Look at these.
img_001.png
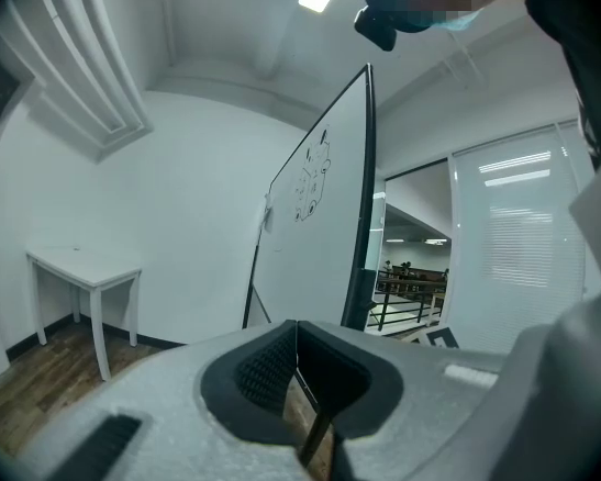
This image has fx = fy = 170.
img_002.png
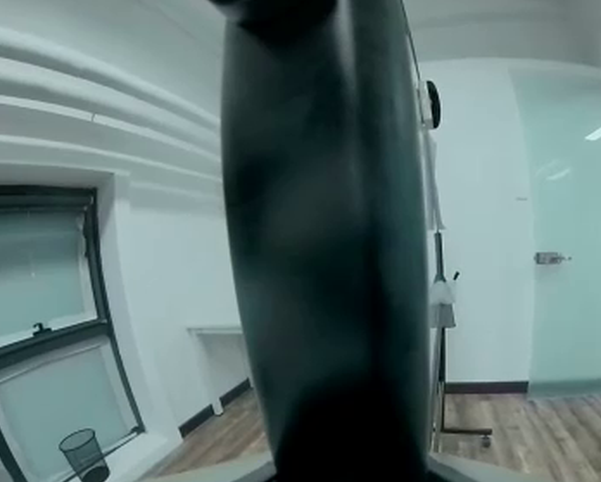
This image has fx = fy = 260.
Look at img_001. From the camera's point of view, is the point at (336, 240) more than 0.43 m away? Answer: No
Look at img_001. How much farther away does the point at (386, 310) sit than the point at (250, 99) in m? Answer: 1.03
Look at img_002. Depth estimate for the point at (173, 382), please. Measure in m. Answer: 1.62
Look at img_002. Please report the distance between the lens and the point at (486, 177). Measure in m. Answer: 1.52
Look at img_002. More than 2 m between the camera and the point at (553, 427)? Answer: No
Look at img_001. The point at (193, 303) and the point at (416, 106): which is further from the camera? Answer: point at (416, 106)
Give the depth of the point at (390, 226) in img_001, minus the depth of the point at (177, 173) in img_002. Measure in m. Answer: 0.96
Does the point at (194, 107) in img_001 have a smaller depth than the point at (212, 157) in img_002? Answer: Yes
